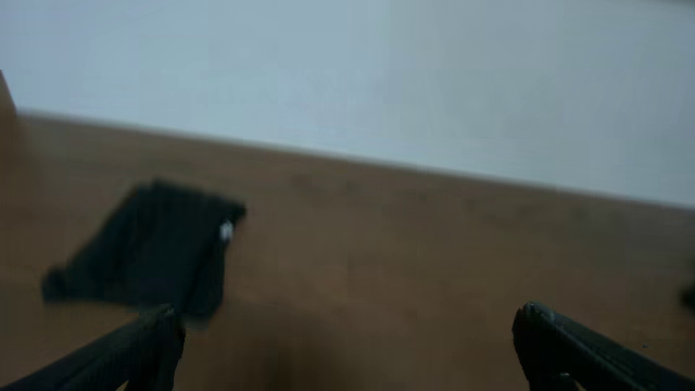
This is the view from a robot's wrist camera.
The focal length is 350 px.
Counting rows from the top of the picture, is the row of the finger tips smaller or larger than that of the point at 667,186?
Larger
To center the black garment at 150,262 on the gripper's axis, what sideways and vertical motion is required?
Left by 0.221 m, down by 0.163 m
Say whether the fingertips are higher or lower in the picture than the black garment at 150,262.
Lower
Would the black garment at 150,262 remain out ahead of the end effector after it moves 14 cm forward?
Yes
